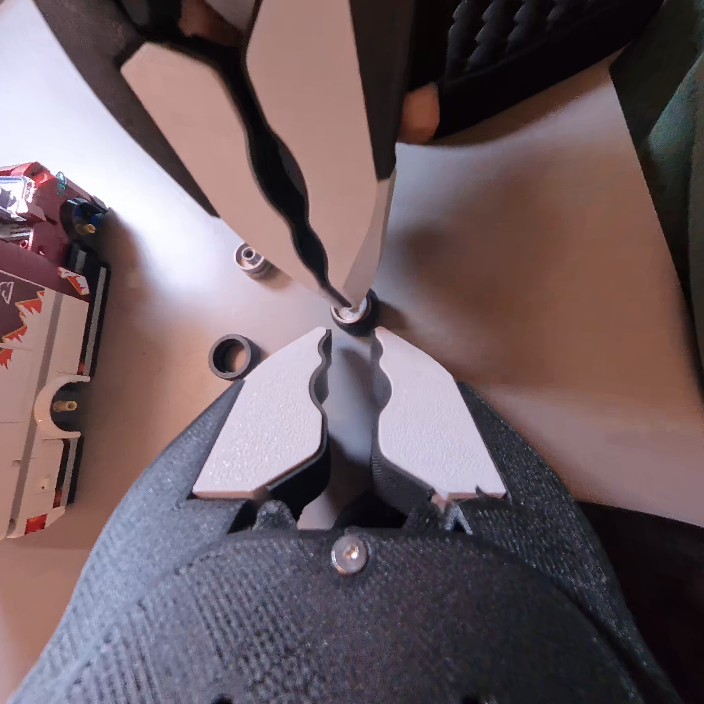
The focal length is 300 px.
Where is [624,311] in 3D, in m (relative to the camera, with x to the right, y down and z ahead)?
(0.125, -0.019, 0.136)

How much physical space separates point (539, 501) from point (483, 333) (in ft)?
0.306

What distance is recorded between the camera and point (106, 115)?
20.8 cm

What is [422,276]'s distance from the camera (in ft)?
0.501

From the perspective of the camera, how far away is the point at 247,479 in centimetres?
6.5

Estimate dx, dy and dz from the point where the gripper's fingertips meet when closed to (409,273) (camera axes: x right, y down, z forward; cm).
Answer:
(3.0, -3.2, 1.0)

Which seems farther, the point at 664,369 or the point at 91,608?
the point at 664,369

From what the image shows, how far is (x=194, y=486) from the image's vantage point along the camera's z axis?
0.210ft

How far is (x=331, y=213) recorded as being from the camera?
0.089m

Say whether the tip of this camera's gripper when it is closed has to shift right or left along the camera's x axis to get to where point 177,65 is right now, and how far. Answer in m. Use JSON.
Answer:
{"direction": "left", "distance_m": 0.042}

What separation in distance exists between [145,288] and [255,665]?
0.190 m

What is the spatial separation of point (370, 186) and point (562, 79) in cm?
17.5

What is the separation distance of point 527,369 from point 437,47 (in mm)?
120

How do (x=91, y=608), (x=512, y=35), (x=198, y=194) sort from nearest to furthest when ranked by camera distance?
(x=91, y=608) < (x=198, y=194) < (x=512, y=35)

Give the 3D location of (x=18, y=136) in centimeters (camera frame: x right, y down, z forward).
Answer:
(-24.3, -15.7, 21.6)

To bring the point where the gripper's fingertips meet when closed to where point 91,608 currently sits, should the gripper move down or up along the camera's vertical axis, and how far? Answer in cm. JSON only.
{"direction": "down", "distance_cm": 4.9}

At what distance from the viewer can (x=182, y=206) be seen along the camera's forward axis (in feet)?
0.599

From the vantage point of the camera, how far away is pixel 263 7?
6.0 centimetres

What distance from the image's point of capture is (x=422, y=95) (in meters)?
0.077

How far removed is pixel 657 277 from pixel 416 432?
149 millimetres

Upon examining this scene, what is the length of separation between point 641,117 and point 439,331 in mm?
158

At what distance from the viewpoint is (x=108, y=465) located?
0.500 feet

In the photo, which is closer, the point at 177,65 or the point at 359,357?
the point at 177,65

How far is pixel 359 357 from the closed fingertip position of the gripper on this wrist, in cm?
1.3

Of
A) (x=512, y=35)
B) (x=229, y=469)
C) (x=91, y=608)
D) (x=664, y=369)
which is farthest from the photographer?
(x=512, y=35)

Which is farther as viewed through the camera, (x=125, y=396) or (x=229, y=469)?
(x=125, y=396)

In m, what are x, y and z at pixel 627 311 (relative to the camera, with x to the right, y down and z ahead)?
(0.126, -0.019, 0.135)
